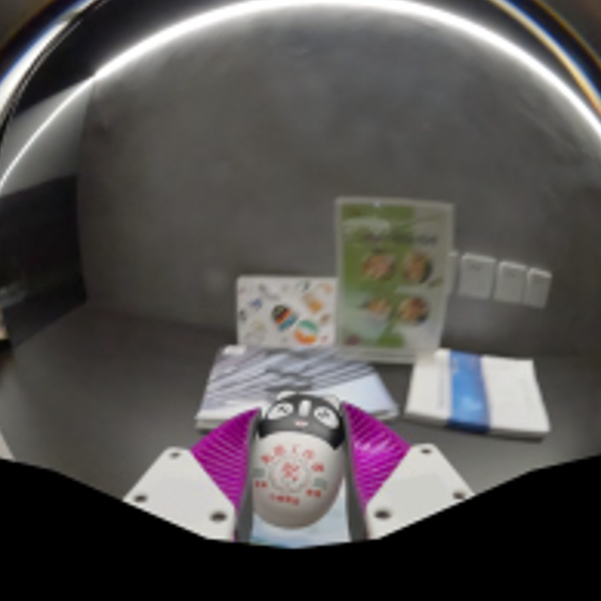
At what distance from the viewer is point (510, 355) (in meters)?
0.536

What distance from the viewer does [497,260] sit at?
479mm

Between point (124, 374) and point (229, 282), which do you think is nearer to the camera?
point (124, 374)

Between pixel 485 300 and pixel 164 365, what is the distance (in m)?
0.720

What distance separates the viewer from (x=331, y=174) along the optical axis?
0.506 m

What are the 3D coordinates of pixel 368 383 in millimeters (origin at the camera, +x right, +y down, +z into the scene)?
(121, 147, 453)

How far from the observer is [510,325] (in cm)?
51.3

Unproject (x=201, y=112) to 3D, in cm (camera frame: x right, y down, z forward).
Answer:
(-23.6, -46.0, 50.3)

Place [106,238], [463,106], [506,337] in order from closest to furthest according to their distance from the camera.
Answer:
[463,106] → [506,337] → [106,238]

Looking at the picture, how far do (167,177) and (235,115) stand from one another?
9.17 inches

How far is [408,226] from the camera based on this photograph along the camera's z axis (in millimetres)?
438

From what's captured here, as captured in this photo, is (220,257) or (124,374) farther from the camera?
(220,257)

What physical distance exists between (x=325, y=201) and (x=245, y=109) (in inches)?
11.47

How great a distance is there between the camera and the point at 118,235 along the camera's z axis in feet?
2.177

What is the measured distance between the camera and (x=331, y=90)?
1.441 feet

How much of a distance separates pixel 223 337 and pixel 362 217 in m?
0.414

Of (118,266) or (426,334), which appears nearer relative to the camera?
(426,334)

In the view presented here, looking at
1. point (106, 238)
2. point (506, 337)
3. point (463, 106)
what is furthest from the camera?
point (106, 238)

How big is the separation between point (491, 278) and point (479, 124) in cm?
35.5

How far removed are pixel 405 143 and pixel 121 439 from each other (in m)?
0.734

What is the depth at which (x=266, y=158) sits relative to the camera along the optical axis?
520 millimetres

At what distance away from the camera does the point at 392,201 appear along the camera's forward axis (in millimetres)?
431

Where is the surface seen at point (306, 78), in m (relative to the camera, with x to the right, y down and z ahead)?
(0.018, -0.486, 0.437)
